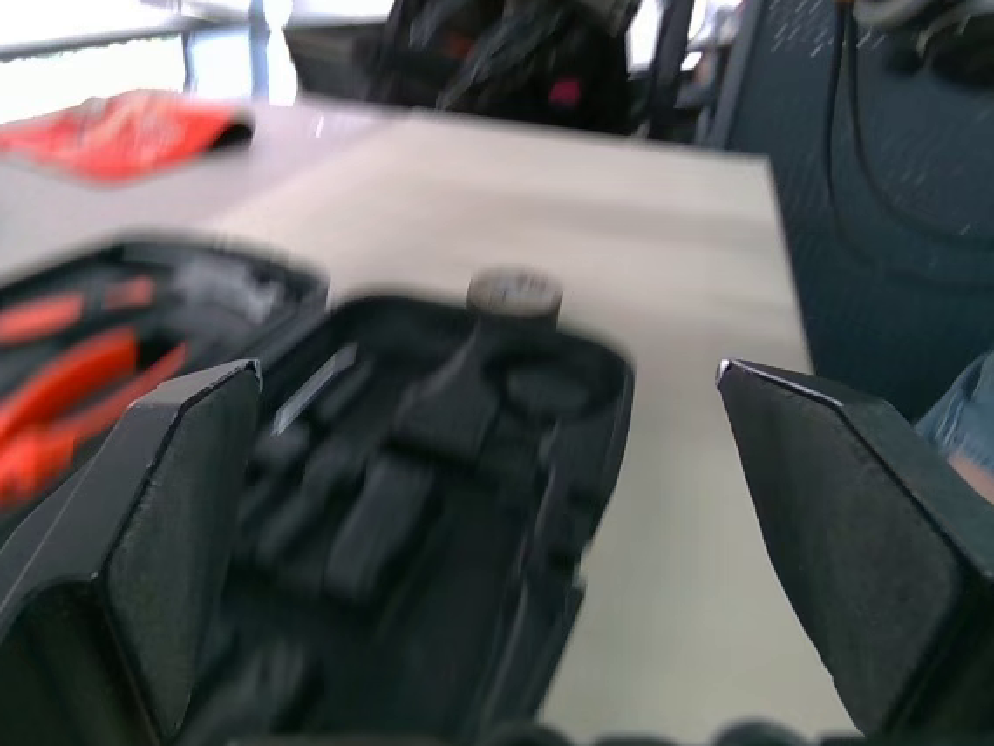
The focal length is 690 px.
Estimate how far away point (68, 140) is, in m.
0.66
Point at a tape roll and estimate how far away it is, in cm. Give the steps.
Pixel: (508, 293)
Opposite edges: (470, 287), (560, 299)
Size in the image = sqrt((560 - 470)^2 + (299 - 287)^2) = 91 px
Physical size ≈ 5.0 cm
Depth = focal length * physical size / size in the image = 690 * 5.0 / 91 = 37.9 cm
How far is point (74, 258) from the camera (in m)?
0.36
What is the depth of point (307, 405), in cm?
27.2
